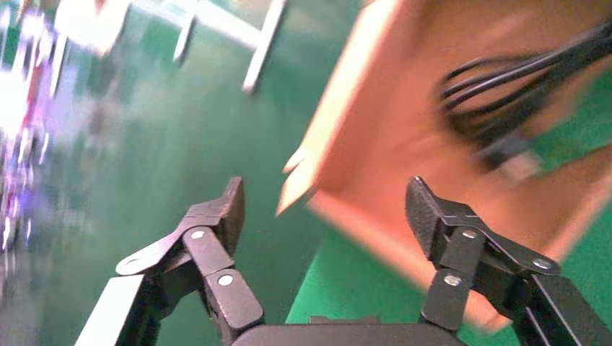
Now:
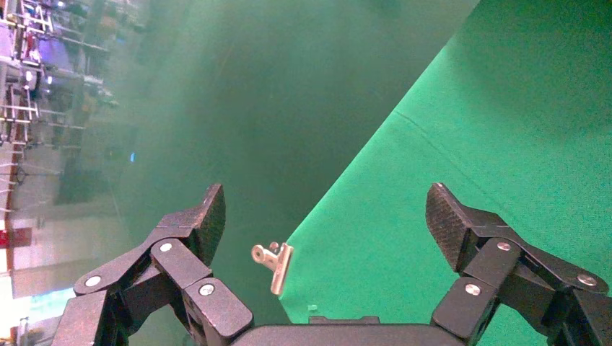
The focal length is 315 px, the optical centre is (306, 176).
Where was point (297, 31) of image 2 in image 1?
hidden
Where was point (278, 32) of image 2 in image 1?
hidden
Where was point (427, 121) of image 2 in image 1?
[319, 308]
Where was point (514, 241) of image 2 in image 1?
on the gripper
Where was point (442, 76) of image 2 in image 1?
[321, 270]
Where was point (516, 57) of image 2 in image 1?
[365, 259]
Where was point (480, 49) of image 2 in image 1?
[341, 250]
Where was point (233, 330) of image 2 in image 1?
on the gripper
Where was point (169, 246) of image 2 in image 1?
on the gripper
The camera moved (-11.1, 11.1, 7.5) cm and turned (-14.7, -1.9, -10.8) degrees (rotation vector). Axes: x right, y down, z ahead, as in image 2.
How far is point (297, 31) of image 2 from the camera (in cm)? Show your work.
Same point in image 1: hidden, so can't triangulate
Estimated depth ≈ 44.1 cm
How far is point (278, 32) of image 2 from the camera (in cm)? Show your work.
Same point in image 1: hidden, so can't triangulate
Estimated depth ≈ 46.9 cm
